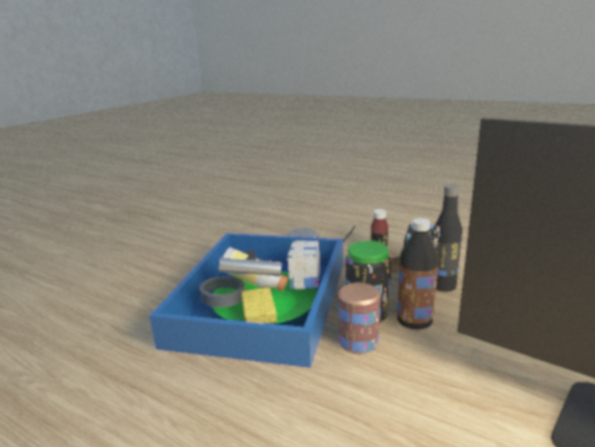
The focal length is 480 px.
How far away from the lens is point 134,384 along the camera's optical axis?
2.658 feet

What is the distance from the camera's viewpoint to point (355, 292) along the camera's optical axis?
856mm

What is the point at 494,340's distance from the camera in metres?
0.748

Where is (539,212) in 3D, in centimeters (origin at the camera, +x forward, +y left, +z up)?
(65.1, -31.9, 1.3)

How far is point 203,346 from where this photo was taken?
0.871 metres

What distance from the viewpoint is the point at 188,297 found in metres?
1.004

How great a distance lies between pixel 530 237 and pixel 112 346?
2.467 ft

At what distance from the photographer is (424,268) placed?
0.882m

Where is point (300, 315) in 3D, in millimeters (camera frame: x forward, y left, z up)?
(990, -5, -191)

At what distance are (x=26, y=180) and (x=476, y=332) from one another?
2.020 m

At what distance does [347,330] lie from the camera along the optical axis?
85.2cm

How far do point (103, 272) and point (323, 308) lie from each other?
0.620m

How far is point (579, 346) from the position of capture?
2.197 feet

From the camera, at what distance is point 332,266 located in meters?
1.032

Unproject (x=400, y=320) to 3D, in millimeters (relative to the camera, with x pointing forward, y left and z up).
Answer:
(947, -201, -192)
